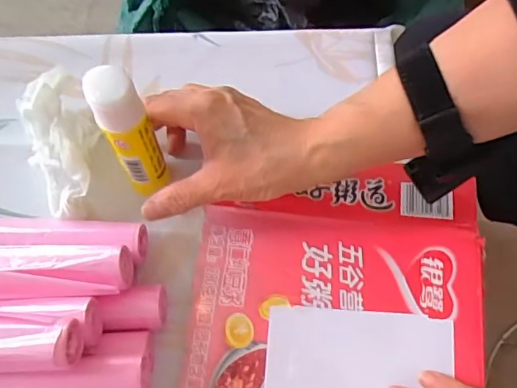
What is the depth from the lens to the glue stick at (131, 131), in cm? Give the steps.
Edge pixels: (97, 66), (158, 190)
Physical size across the view ≈ 8.7 cm
Size in pixels = √((158 - 97)² + (190 - 66)²) = 138 px
Focal length ≈ 510 px
Distance from the camera = focal length · physical size / size in pixels = 510 · 8.7 / 138 = 32.2 cm
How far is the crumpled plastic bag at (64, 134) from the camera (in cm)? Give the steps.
Edge pixels: (48, 70), (82, 218)
Physical size across the view ≈ 10.9 cm
Size in pixels = √((82 - 48)² + (218 - 70)²) = 152 px
Distance from the camera = focal length · physical size / size in pixels = 510 · 10.9 / 152 = 36.6 cm
